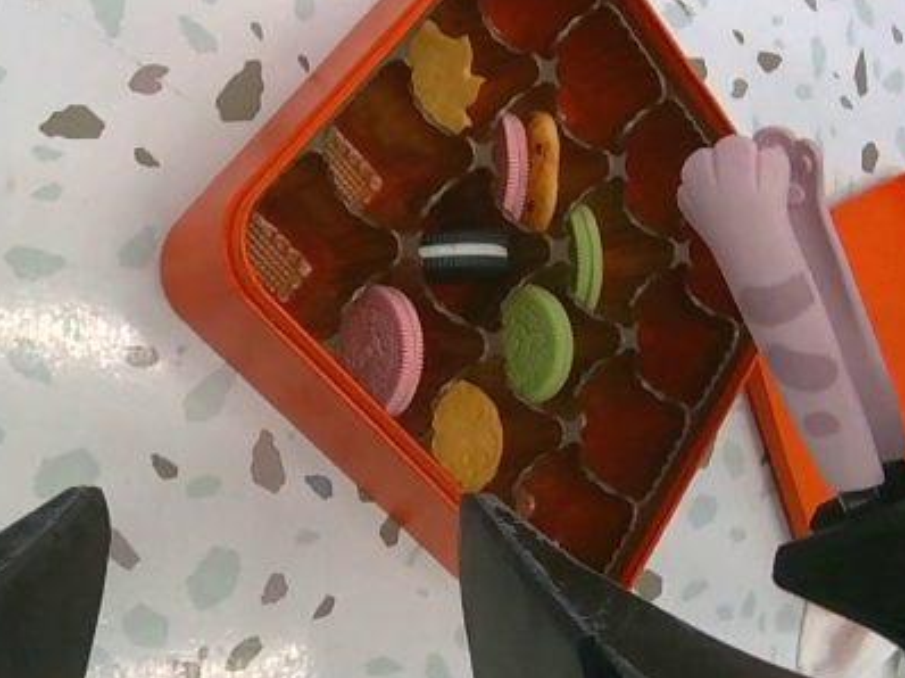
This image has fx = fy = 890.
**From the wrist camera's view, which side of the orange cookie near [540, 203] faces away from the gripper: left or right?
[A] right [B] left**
A

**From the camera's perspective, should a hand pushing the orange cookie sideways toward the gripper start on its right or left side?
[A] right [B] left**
A

